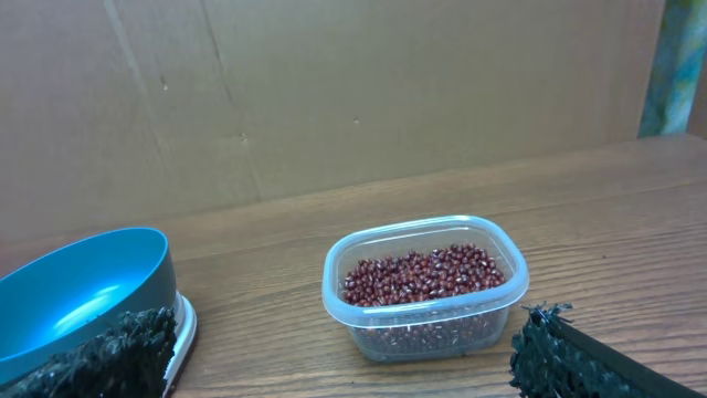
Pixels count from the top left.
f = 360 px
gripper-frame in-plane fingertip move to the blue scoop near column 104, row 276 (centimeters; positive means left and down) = (26.7, 16.5)
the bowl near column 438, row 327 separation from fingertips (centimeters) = 19.1
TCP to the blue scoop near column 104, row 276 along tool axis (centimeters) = 23.9
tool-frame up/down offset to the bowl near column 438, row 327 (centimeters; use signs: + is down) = 12.5
